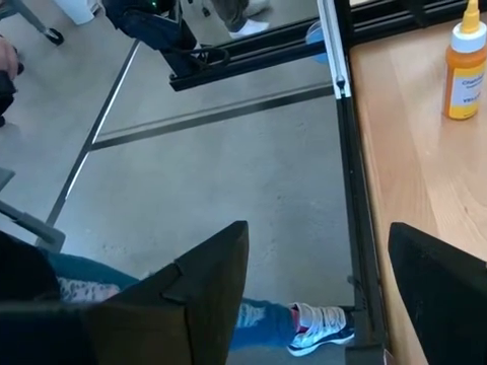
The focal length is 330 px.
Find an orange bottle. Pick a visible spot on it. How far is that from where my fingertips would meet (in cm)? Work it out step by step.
Where the fingertips would meet: at (323, 237), depth ≈ 10.9 cm
Orange bottle: at (468, 49), depth ≈ 28.4 cm
Ahead = object depth − fingertip depth = 28.4 − 10.9 = 17.5 cm
Right of the fingertips ≈ 14.3 cm
Down from the fingertips ≈ -13.3 cm
Total distance = √(ahead² + right² + down²) = √(17.5² + 14.3² + (-13.3)²) = 26.2 cm
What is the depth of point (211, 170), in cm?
164.9
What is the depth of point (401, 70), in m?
0.42
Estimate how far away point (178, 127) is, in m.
1.96
